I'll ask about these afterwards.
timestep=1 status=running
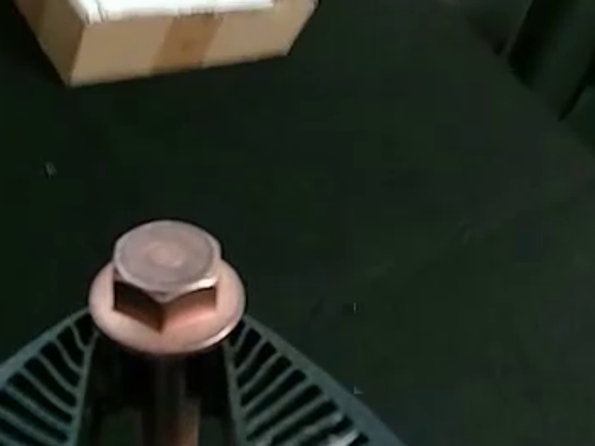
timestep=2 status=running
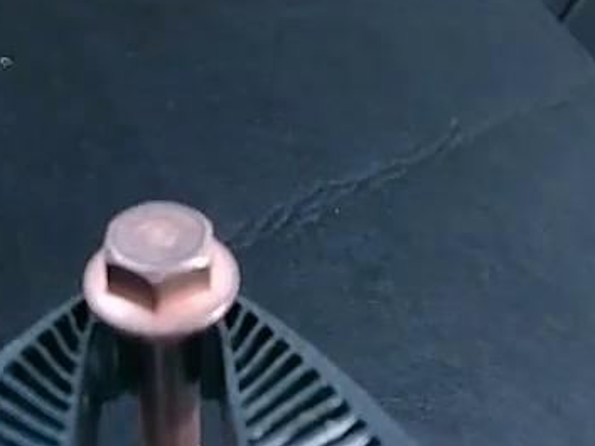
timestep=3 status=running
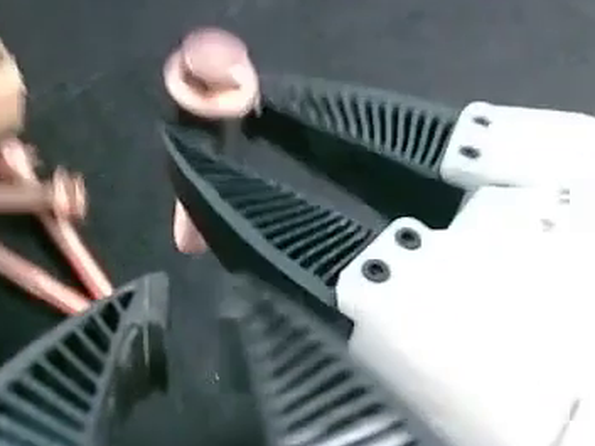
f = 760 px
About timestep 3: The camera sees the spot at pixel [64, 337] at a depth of 11 cm.
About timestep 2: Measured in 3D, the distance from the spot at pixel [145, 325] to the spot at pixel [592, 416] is 35 cm.
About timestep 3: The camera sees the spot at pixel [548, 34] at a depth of 44 cm.
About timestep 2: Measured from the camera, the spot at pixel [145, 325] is 11 cm away.
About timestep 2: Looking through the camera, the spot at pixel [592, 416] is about 40 cm away.
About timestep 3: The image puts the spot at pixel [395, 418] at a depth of 9 cm.
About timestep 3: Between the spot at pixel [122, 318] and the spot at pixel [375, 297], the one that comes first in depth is the spot at pixel [122, 318].
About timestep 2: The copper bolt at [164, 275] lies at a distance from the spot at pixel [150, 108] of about 28 cm.
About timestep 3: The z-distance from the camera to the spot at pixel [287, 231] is 17 cm.
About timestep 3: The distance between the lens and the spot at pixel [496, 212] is 17 cm.
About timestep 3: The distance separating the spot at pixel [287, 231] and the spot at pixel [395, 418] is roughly 8 cm.
